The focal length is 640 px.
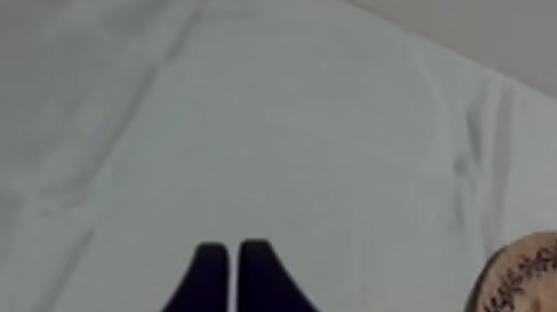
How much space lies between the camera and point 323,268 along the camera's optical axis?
37.2 cm

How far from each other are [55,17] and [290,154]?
21.4cm

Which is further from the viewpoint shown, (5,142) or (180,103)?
(180,103)

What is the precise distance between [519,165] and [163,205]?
12.44 inches

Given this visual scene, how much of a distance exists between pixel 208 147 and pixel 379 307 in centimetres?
15.1

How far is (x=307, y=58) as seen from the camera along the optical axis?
535mm

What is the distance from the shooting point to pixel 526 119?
0.585 m

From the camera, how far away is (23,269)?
305 millimetres

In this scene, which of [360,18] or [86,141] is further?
[360,18]

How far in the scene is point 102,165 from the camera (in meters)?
0.376

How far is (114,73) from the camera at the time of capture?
441 millimetres

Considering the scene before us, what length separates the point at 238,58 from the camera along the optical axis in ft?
1.653

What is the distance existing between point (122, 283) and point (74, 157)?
96 mm

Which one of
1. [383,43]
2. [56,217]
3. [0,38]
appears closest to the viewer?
[56,217]

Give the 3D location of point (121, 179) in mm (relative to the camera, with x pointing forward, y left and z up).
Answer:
(372, 93, -14)

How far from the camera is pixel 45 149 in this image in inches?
14.64

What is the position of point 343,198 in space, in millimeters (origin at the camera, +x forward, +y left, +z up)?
(420, -43, -28)

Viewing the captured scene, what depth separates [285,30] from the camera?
0.558 metres

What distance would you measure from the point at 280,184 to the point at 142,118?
0.333ft

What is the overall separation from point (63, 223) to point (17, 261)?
0.122 ft

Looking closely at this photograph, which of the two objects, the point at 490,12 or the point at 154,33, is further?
the point at 490,12

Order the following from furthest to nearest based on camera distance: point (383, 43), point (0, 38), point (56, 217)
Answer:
point (383, 43) → point (0, 38) → point (56, 217)

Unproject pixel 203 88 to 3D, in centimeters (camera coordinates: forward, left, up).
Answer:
(46.2, 5.5, 4.9)
